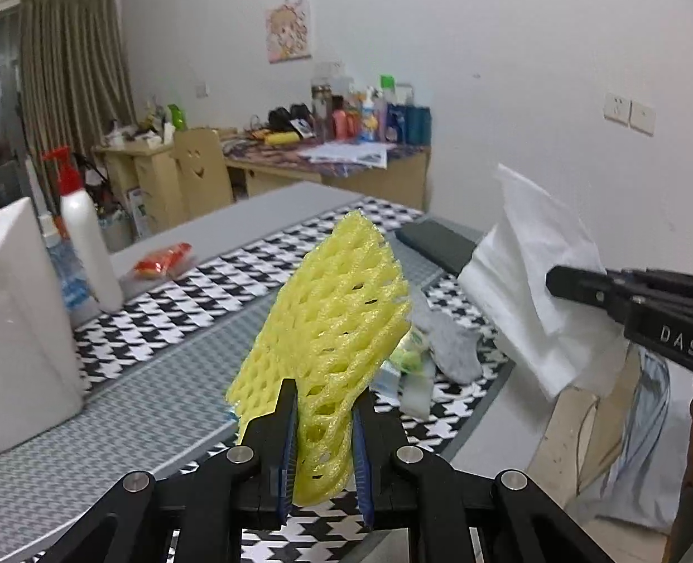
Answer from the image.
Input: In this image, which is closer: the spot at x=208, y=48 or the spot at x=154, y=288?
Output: The spot at x=154, y=288
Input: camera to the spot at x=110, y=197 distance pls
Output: 2.35 m
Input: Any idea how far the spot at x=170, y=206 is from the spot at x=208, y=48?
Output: 1.06 m
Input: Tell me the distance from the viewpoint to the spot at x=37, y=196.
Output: 2.27 m
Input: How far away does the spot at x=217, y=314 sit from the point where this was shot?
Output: 0.33 m
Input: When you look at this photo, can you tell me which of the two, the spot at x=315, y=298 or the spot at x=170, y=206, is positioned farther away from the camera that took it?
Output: The spot at x=170, y=206
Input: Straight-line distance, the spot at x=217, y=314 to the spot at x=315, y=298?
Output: 0.25 m
